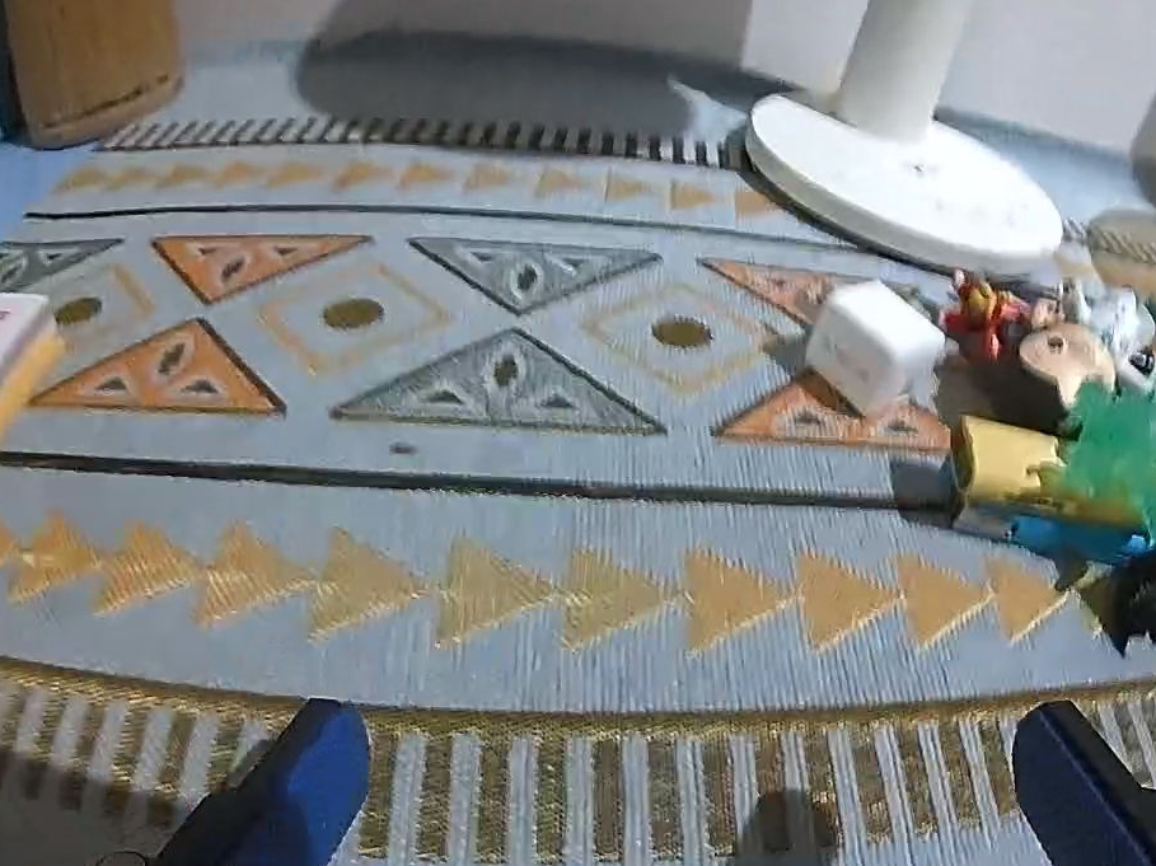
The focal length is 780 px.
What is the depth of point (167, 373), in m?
0.183
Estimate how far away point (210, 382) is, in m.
0.184
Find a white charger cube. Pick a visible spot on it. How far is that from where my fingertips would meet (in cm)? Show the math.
Where the fingertips would meet: pixel (684, 685), depth ≈ 13.1 cm
White charger cube: pixel (874, 346), depth ≈ 20.8 cm
Forward = object depth - fingertip depth = 20.8 - 13.1 = 7.7 cm
Right of the fingertips ≈ 5.2 cm
Down from the fingertips ≈ -7.2 cm
Total distance = √(forward² + right² + down²) = √(7.7² + 5.2² + (-7.2)²) = 11.8 cm
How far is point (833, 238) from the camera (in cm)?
29.7
